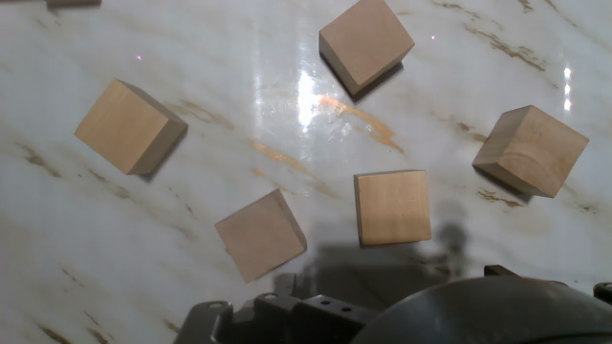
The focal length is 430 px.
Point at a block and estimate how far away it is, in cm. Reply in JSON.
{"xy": [532, 148], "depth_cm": 36.5}
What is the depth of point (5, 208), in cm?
43.0
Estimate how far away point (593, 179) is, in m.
0.425
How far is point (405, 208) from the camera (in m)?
0.369
